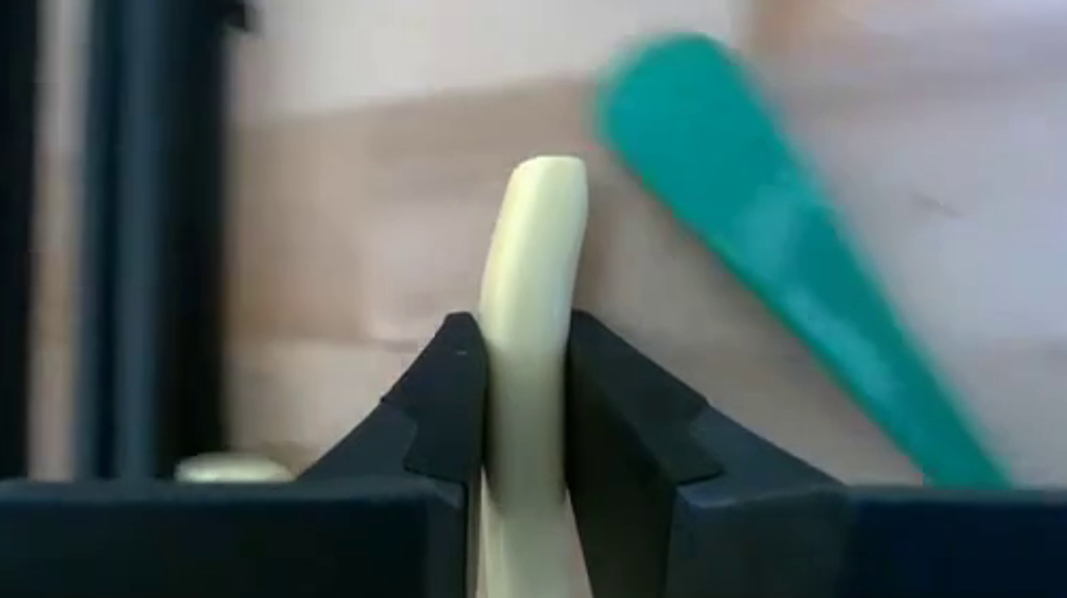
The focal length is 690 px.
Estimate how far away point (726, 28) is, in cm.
10.4
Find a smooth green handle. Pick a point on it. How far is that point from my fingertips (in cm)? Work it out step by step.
Where the fingertips would meet: pixel (505, 353), depth ≈ 11.0 cm
Smooth green handle: pixel (686, 128), depth ≈ 10.2 cm
Ahead = object depth - fingertip depth = 10.2 - 11.0 = -0.8 cm
Right of the fingertips ≈ 2.6 cm
Down from the fingertips ≈ -3.5 cm
Total distance = sqrt(ahead^2 + right^2 + down^2) = sqrt((-0.8)^2 + 2.6^2 + (-3.5)^2) = 4.4 cm
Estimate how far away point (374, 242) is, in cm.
12.3
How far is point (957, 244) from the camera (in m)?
0.092
